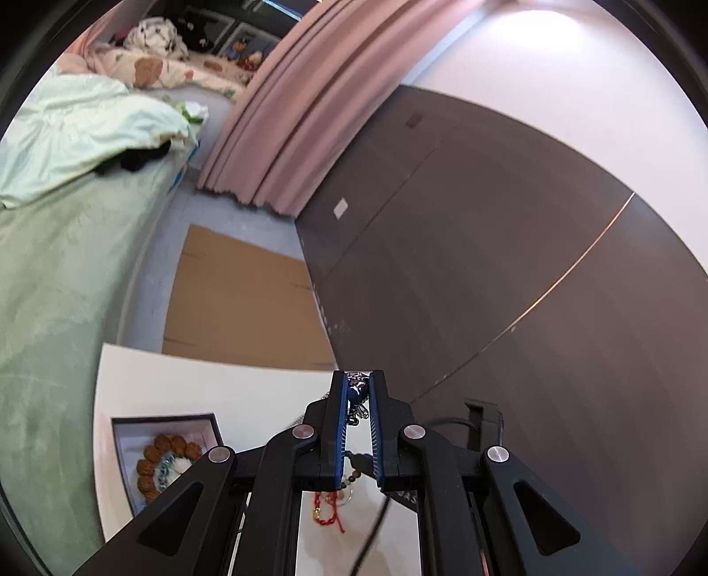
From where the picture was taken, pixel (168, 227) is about 98.6 centimetres away.
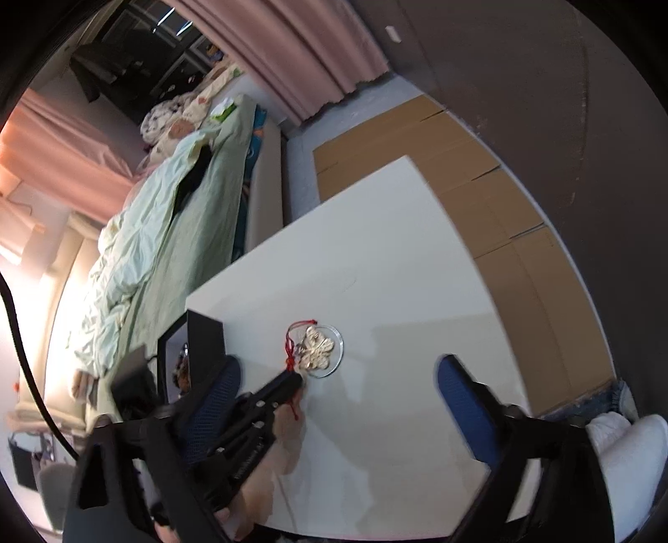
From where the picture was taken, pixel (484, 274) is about 58.4 centimetres away.
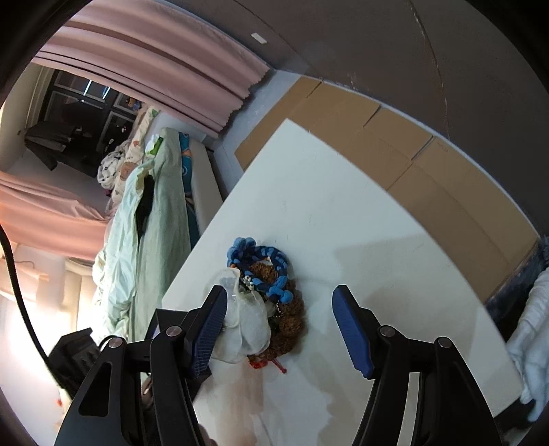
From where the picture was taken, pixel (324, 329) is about 15.3 centimetres away.
